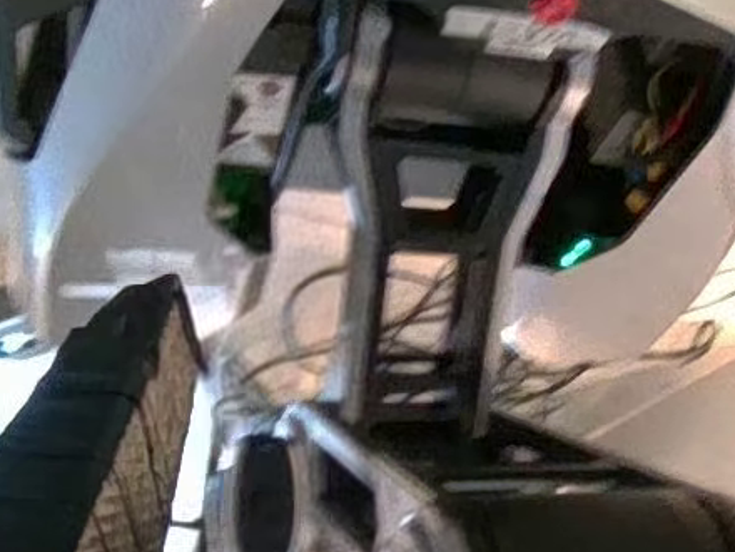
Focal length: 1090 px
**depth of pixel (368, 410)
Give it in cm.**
About 80.8 centimetres.

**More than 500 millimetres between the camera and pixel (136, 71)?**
Yes

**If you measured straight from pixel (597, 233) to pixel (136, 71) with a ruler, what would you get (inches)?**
The distance is about 15.1 inches.

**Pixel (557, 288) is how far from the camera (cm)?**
Roughly 88.4 centimetres from the viewpoint.

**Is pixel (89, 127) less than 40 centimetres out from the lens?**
No

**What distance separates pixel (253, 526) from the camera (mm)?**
I'd say 404 millimetres.

